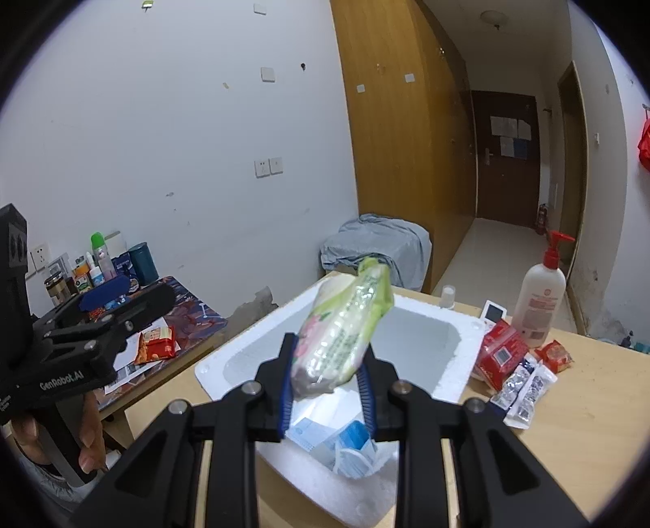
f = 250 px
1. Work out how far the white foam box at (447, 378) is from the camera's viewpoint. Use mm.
138
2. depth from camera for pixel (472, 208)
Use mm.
2970
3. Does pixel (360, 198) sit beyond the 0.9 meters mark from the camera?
Yes
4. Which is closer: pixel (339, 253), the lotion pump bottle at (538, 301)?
lotion pump bottle at (538, 301)
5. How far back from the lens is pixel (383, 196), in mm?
1653
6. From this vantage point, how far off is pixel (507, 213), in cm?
299.6
